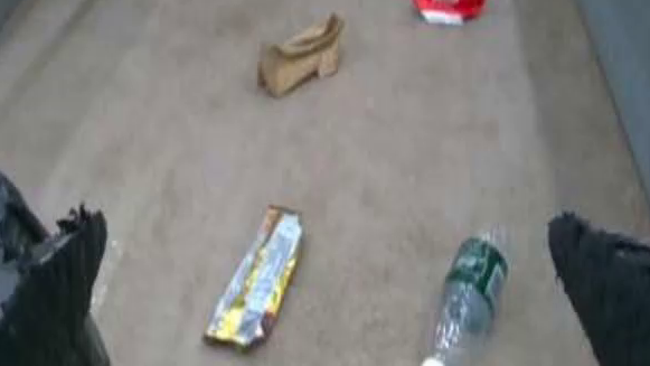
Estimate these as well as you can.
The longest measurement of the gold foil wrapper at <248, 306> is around one hundred eighty-one millimetres.
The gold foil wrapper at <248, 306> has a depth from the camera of six hundred sixty-three millimetres.
